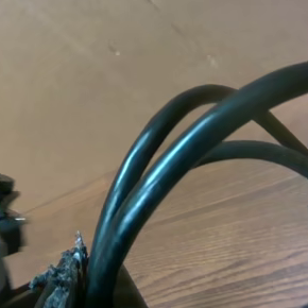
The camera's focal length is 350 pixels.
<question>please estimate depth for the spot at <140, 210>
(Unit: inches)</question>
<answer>2.8</answer>
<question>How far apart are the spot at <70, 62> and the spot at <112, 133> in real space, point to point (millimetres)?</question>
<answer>187</answer>
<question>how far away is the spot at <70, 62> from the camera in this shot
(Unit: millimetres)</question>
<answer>562</answer>
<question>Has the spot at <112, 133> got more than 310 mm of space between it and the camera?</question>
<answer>Yes.</answer>
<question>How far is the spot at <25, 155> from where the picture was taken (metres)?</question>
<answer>0.808</answer>
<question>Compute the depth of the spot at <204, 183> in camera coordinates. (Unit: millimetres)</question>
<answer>588</answer>
